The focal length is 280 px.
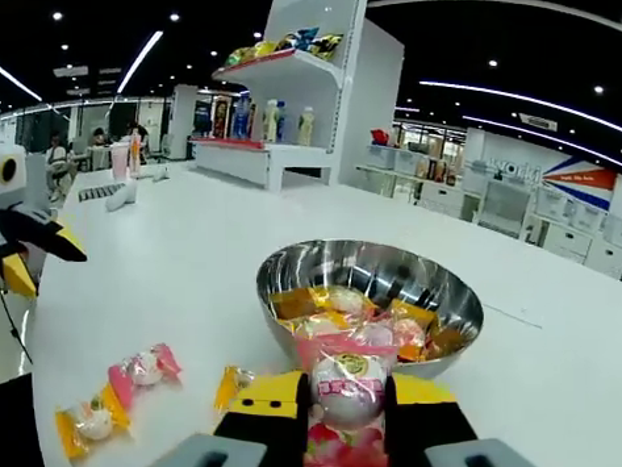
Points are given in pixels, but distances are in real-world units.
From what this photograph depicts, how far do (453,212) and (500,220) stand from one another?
429 mm

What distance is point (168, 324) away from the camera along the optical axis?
275 mm

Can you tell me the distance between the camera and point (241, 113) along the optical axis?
44.60 inches

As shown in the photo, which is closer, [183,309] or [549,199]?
[183,309]

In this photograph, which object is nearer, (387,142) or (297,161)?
(297,161)

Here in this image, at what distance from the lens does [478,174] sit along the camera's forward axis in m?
1.908

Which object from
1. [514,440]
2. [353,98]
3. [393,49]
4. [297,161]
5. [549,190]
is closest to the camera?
[514,440]

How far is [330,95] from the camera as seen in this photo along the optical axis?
43.89 inches

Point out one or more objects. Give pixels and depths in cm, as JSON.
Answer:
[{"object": "pink marshmallow", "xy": [143, 370], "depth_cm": 18.6}, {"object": "white shelf", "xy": [307, 76], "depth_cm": 108.2}, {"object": "pink-wrapped marshmallow", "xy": [347, 362], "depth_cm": 10.8}]

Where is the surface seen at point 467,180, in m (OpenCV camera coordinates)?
(1.280, -0.450, 2.007)

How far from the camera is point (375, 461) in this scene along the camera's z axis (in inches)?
2.87

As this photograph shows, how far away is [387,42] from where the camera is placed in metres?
2.850

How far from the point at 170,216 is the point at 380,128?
3.082 meters

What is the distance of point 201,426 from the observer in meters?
0.165

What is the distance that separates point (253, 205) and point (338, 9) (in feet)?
3.459

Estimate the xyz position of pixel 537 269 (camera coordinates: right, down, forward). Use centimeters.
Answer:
(57.9, 8.9, 53.7)

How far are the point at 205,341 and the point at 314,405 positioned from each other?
20.8 centimetres

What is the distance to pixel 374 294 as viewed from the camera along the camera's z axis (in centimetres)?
28.4
